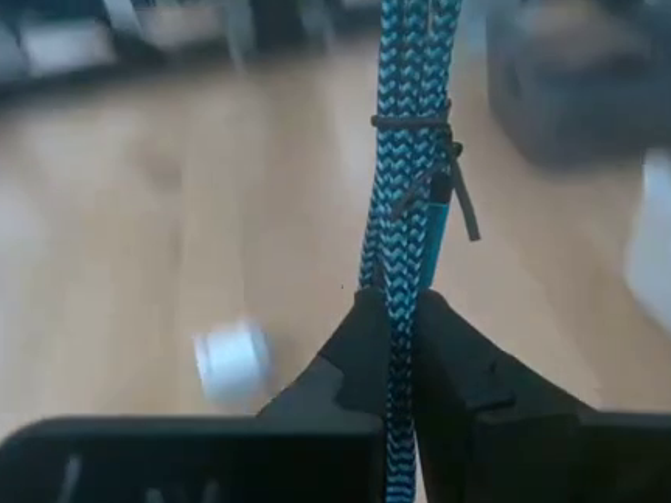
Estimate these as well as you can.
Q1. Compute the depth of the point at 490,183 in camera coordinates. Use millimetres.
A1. 391

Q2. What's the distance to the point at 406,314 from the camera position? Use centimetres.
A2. 9.3

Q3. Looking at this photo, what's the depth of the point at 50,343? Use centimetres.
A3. 33.5

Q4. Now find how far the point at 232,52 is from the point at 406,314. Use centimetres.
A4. 54.6

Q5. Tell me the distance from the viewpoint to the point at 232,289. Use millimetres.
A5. 349

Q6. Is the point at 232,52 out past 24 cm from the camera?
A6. yep

